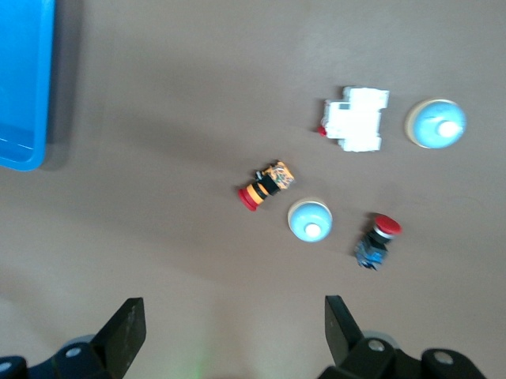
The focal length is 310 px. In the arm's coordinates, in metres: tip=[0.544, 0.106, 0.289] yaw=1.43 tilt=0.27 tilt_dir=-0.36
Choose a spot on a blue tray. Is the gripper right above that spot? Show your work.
Blue tray: pixel (27, 20)
Going straight down, the gripper lands at: (256, 157)
Gap right in the picture ~ -0.279 m
Gap up in the picture ~ 0.176 m
Picture right, in the arm's axes = (cos(yaw), sin(yaw)) = (cos(1.43), sin(1.43)) = (0.140, 0.990)
Picture up, in the arm's axes = (-sin(yaw), cos(yaw)) = (-0.990, 0.140)
Move = gap right * picture right + gap up * picture up = -0.279 * (0.140, 0.990) + 0.176 * (-0.990, 0.140) = (-0.213, -0.252) m
Target = tip + move = (0.544, 0.106) + (-0.213, -0.252) = (0.331, -0.146) m
Distance to move = sqrt((-0.213)**2 + (-0.252)**2) = 0.330 m
Lined up (within 0.02 m)? 0.330 >= 0.02, so no
